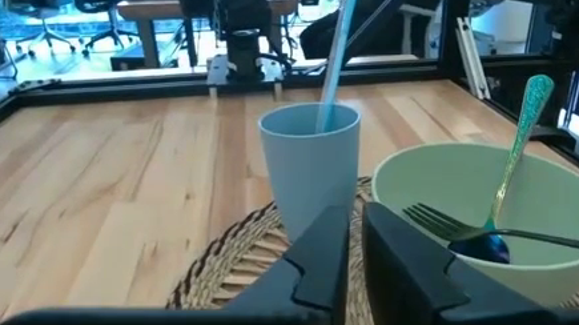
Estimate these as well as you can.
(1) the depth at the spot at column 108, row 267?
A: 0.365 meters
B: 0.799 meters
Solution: A
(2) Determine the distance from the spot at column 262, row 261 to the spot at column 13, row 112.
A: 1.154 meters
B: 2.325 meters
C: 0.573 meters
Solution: C
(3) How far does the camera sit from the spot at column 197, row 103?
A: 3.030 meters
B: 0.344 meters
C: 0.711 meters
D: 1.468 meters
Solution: C
